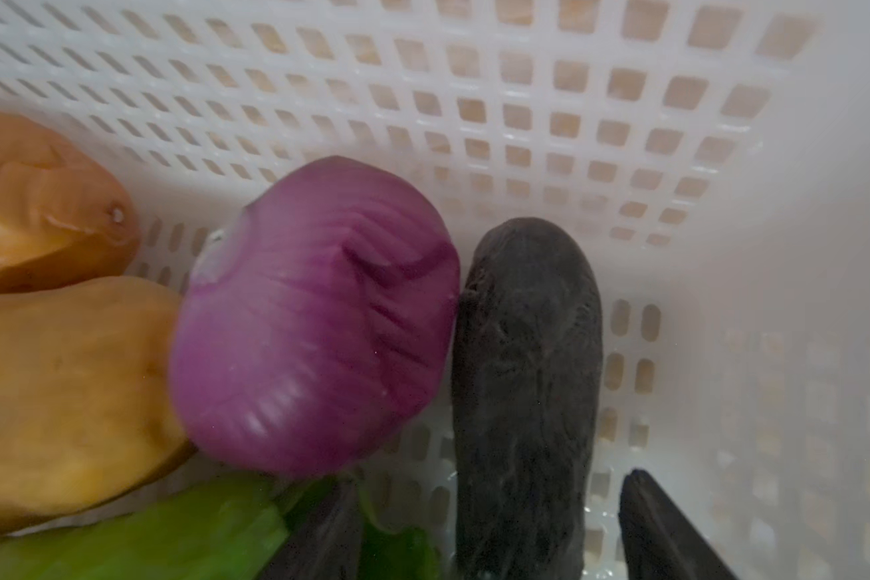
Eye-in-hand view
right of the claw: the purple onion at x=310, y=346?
no
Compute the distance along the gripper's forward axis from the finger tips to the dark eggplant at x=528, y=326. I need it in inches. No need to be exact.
approximately 1 inch
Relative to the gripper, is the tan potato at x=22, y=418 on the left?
yes
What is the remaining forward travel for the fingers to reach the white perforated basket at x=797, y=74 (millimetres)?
approximately 18 millimetres
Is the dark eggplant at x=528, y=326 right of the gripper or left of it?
right
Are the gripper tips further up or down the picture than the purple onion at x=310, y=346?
down
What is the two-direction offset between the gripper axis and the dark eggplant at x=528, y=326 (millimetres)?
right by 11 millimetres / up by 21 millimetres
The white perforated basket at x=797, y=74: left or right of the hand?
right
